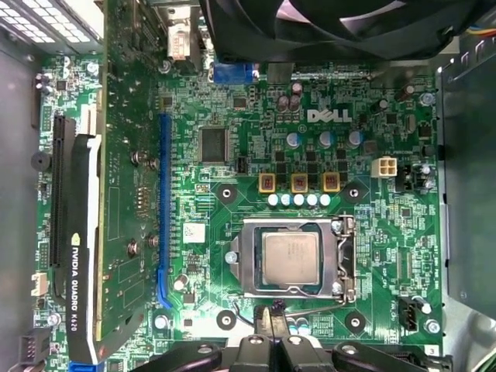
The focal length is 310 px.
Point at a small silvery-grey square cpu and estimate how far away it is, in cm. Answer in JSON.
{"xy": [290, 252], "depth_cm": 17.6}
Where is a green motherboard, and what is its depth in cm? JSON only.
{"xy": [246, 153], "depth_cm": 18.6}
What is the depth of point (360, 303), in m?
0.18
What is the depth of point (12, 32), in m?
0.17
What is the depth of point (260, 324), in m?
0.13
